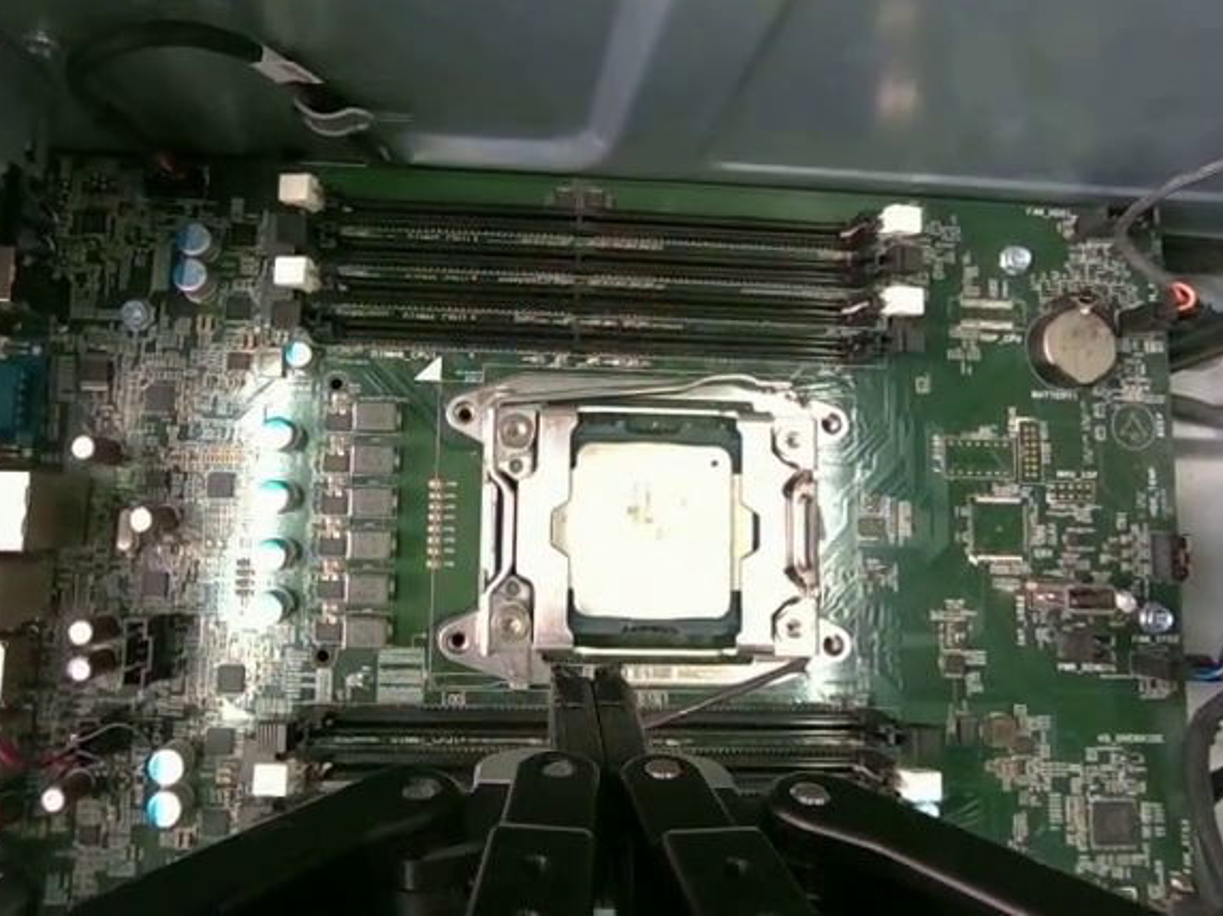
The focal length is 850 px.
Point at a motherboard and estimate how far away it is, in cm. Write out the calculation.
Position in the image: (415, 440)
Edges: (82, 532), (1175, 526)
Size in pixels = √((1175 − 82)² + (532 − 526)²) = 1093 px
True size ≈ 28.5 cm
Distance from the camera = focal length × true size / size in pixels = 850 × 28.5 / 1093 = 22.2 cm
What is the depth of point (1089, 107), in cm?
18.3
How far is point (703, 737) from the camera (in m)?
0.208
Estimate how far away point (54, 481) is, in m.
0.189
